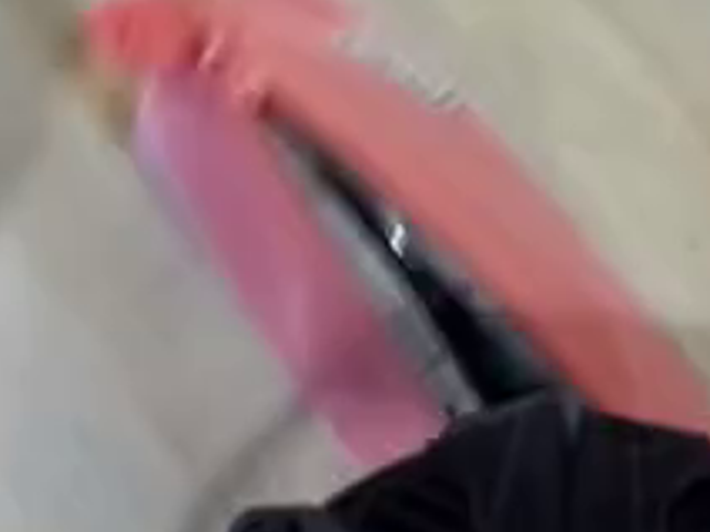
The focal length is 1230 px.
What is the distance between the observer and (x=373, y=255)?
0.973 feet

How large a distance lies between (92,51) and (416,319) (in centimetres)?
16.0

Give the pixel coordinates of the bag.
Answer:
(363, 205)

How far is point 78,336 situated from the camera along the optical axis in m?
0.39

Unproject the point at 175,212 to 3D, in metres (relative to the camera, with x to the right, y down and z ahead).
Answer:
(-0.053, -0.016, 0.394)

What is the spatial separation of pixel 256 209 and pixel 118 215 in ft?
0.29

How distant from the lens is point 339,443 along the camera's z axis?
38.3 centimetres

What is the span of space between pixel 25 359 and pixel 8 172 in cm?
5.8

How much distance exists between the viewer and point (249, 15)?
310 millimetres

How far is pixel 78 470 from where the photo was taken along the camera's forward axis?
15.40 inches

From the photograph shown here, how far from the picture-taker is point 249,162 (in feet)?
1.03

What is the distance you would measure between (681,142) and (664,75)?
0.02 meters

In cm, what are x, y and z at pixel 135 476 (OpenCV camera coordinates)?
(-6.6, 6.5, 38.9)

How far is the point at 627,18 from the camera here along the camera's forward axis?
38.5 cm

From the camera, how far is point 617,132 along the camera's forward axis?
15.06 inches
